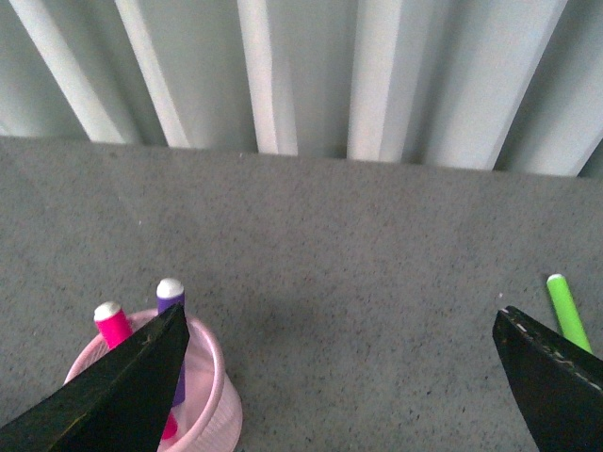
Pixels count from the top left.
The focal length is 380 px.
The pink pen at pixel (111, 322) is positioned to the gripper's left.
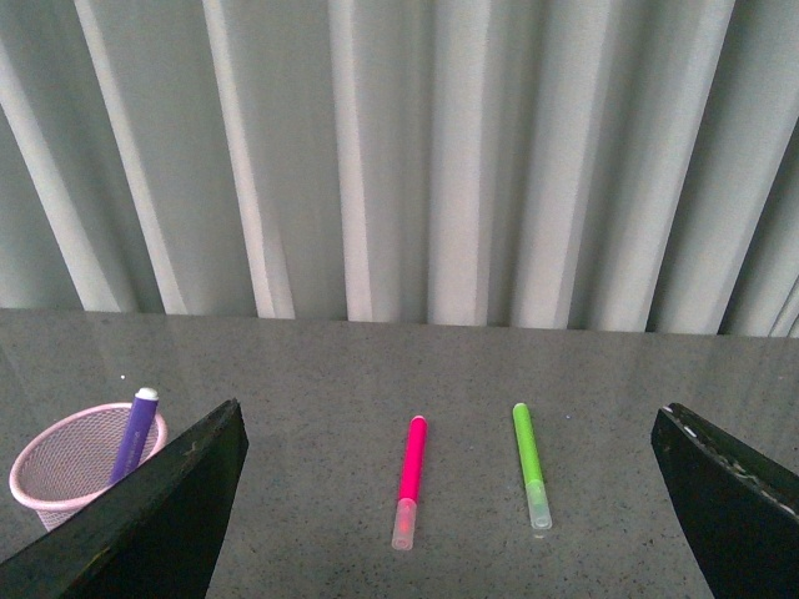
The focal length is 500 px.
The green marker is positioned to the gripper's right.
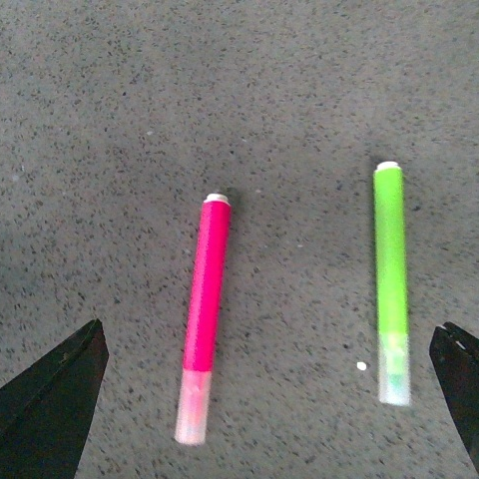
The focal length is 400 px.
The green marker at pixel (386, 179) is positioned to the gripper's right.
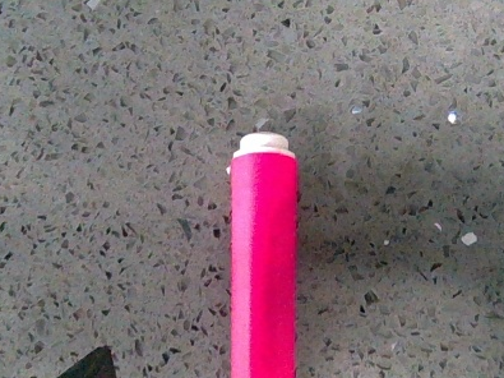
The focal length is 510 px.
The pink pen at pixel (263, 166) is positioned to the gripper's left.
